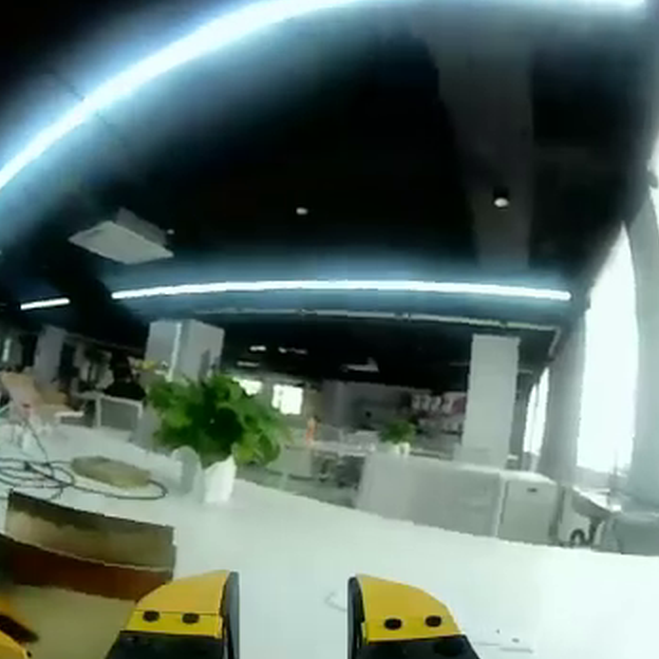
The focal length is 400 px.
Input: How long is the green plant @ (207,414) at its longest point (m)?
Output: 0.29 m.
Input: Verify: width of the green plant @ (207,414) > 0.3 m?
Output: No.
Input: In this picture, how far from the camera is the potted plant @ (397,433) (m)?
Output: 3.84 m.
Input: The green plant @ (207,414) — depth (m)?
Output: 0.89 m.
